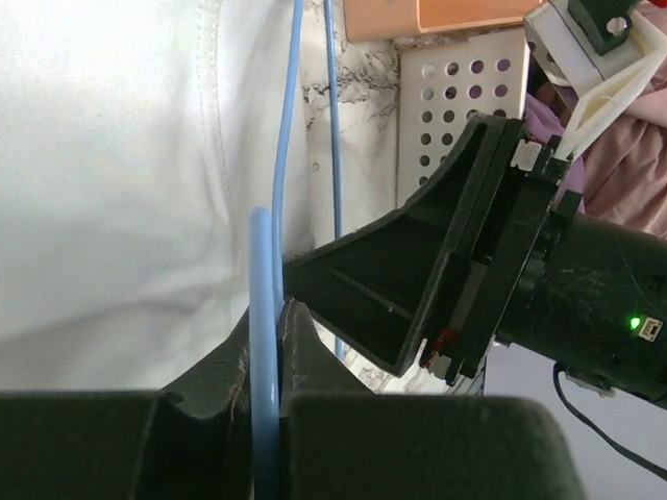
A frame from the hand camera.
Which one's further back, the spot at (18, 51) or the spot at (206, 364)?
Answer:
the spot at (18, 51)
Estimate depth: the skirt located at (63, 156). Report lengths in cm.
Answer:
around 13.0 cm
Camera distance of the spot at (414, 83) (cm)?
Answer:
around 31.3 cm
Checking: how far is the spot at (317, 222) from my camera right now (cm)?
Answer:
around 25.6 cm
How much farther from the viewer is the spot at (297, 181) than the spot at (573, 290) (cm)?
Answer:
around 7.6 cm
How far away from the viewer does the spot at (439, 116) sit (cm)?
Answer:
around 30.7 cm
